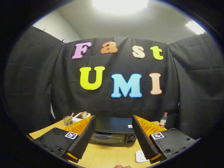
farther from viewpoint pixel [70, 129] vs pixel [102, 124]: Pixel [102, 124].
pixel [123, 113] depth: 80.1 cm.
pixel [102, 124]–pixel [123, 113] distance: 40.4 cm.
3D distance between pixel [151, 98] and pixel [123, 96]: 36.1 cm.
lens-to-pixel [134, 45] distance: 88.2 cm.
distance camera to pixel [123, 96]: 82.2 cm.
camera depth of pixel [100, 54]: 88.1 cm.
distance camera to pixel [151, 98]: 80.3 cm.
